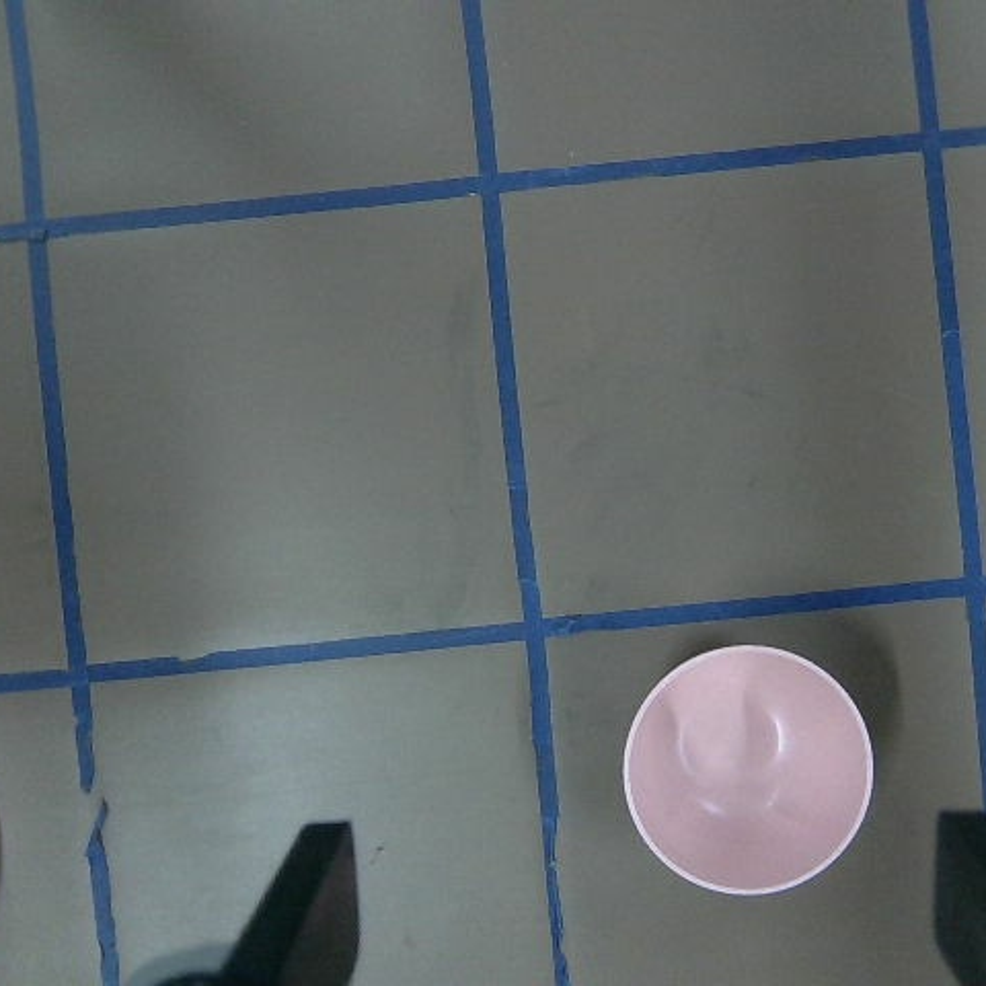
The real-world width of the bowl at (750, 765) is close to 12.0 cm.
